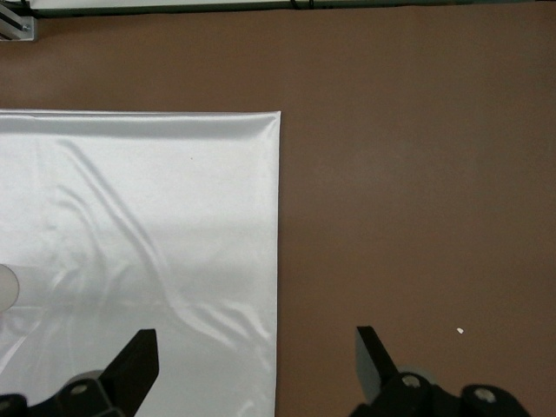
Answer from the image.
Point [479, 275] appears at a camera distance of 540 millimetres.
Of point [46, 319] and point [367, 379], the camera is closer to point [367, 379].
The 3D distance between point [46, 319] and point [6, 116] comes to 362 millimetres.
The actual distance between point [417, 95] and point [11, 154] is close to 699 millimetres.
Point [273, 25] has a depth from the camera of 548 millimetres.
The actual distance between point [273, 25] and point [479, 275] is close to 528 millimetres.
